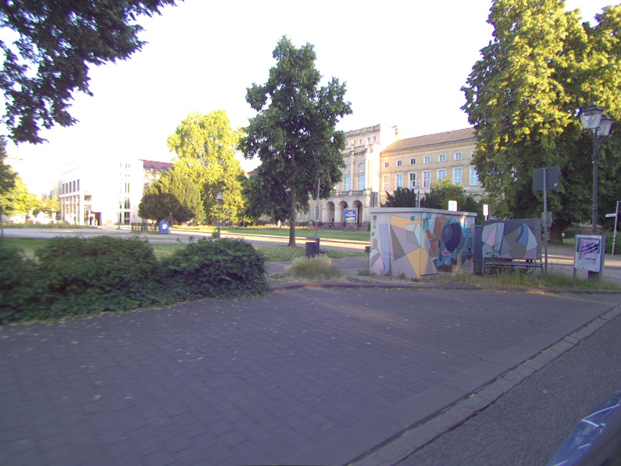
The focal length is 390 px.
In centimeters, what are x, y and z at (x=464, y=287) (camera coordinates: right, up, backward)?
(343, -118, -889)

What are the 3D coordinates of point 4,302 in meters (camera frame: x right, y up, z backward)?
(-4.03, -0.89, -4.84)

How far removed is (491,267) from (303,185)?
10526 mm

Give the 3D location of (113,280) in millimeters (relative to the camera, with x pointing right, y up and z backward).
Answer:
(-3051, -701, -5781)

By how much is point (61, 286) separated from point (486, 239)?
10443 millimetres

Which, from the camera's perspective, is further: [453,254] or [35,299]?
[453,254]

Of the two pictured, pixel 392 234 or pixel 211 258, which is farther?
pixel 392 234

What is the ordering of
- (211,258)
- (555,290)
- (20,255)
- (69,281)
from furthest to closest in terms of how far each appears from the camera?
(555,290)
(211,258)
(69,281)
(20,255)

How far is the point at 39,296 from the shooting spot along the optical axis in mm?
5119

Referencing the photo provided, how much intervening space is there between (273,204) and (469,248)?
388 inches

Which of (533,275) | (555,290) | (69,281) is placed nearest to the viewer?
(69,281)

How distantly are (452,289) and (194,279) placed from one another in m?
5.57

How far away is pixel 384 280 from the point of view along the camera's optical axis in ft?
29.7

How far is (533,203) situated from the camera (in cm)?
3419

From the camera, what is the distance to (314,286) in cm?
849

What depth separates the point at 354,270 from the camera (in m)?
10.6

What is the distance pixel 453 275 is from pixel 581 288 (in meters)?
2.70

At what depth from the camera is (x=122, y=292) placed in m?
5.82

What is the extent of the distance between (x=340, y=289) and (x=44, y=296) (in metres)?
5.27

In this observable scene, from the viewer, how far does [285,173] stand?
738 inches

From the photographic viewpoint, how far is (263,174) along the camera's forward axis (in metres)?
17.2

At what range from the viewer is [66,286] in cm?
544

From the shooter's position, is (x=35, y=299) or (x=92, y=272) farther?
(x=92, y=272)
